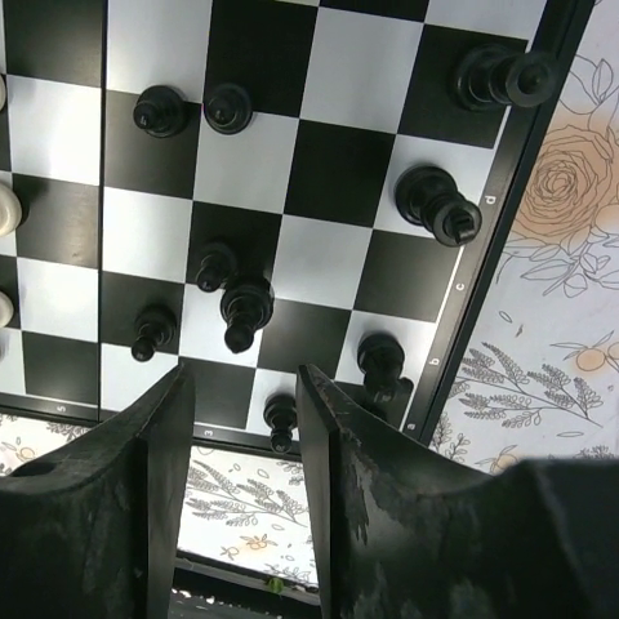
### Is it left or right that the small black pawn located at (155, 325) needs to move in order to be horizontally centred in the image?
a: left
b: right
b

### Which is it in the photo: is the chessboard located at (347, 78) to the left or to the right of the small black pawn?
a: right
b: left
a

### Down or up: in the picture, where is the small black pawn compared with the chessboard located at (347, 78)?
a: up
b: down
b

